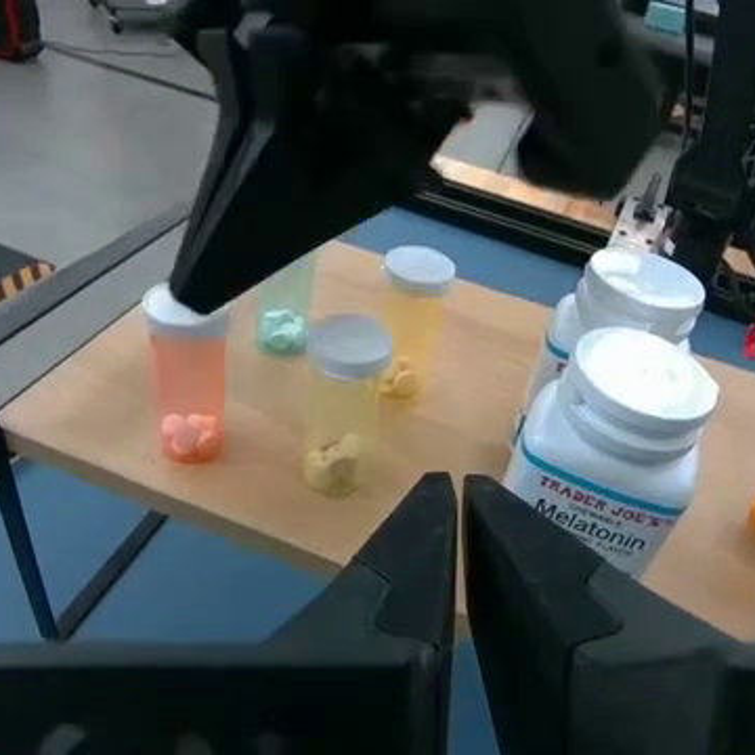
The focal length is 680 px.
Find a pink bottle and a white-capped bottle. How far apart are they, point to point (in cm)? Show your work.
Pink bottle: pixel (189, 336), depth: about 22.0 cm
White-capped bottle: pixel (605, 464), depth: about 18.4 cm
Offset in the image plane: about 12.9 cm
Depth offset = 22.0 - 18.4 = 3.6 cm
Straight-line distance = sqrt(offset in the image plane^2 + depth offset^2) = sqrt(12.9^2 + 3.6^2) = 13.4 cm
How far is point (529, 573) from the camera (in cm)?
7.1
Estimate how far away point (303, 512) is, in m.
0.227
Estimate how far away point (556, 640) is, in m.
0.061
